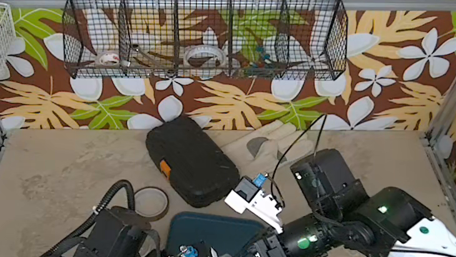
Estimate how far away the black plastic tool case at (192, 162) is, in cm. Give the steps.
Actual span: about 17.3 cm
Edges: (165, 183), (218, 140)
Apparent span = sqrt((218 - 165)^2 + (183 - 140)^2) = 68 px
Focal length: about 460 px
Distance from the camera = focal length * actual span / apparent span = 460 * 17.3 / 68 = 117.0 cm
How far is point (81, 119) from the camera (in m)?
1.248
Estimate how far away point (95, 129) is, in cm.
126.2
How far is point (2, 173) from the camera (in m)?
1.161
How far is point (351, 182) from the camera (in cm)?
58.6
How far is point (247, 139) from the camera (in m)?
1.220
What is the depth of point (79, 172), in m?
1.158
